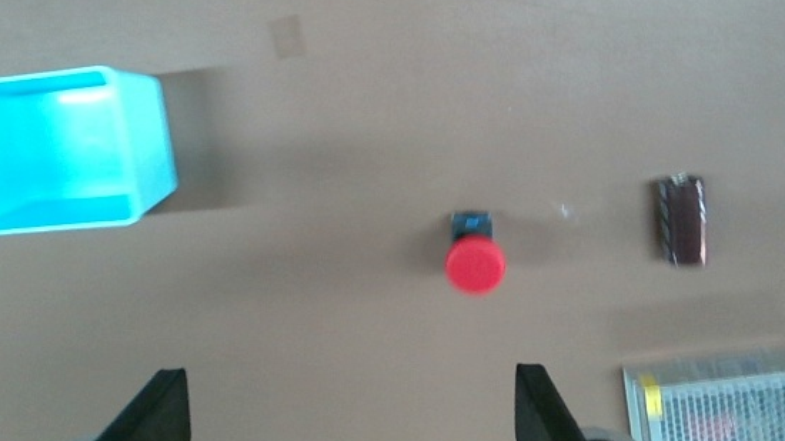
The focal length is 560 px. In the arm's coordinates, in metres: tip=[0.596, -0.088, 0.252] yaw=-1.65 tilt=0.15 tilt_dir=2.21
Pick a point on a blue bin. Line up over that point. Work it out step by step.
Blue bin: at (57, 150)
Spot straight below the gripper: (416, 185)
Offset right in the image ≈ -0.294 m
Offset up in the image ≈ 0.030 m
Image right, in the arm's axes = (cos(yaw), sin(yaw)) = (cos(-1.65), sin(-1.65)) = (-0.079, -0.997)
Image up, in the arm's axes = (-sin(yaw), cos(yaw)) = (0.997, -0.079)
Move = offset right · image right + offset up · image up = -0.294 · (-0.079, -0.997) + 0.030 · (0.997, -0.079) = (0.053, 0.291) m
New position = tip + move = (0.596, -0.088) + (0.053, 0.291) = (0.649, 0.203) m
Distance to move = √(0.053² + 0.291²) = 0.296 m
Lined up before moving (within 0.02 m)? 0.296 ≥ 0.02, so no
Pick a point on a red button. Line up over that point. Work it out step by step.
Red button: at (475, 260)
Spot straight below the gripper: (416, 185)
Offset right in the image ≈ 0.044 m
Offset up in the image ≈ -0.034 m
Image right, in the arm's axes = (cos(yaw), sin(yaw)) = (cos(-1.65), sin(-1.65)) = (-0.079, -0.997)
Image up, in the arm's axes = (-sin(yaw), cos(yaw)) = (0.997, -0.079)
Move = offset right · image right + offset up · image up = 0.044 · (-0.079, -0.997) + (-0.034) · (0.997, -0.079) = (-0.037, -0.041) m
New position = tip + move = (0.596, -0.088) + (-0.037, -0.041) = (0.559, -0.129) m
Distance to move = √((-0.037)² + (-0.041)²) = 0.055 m
Lined up before moving (within 0.02 m)? 0.055 ≥ 0.02, so no
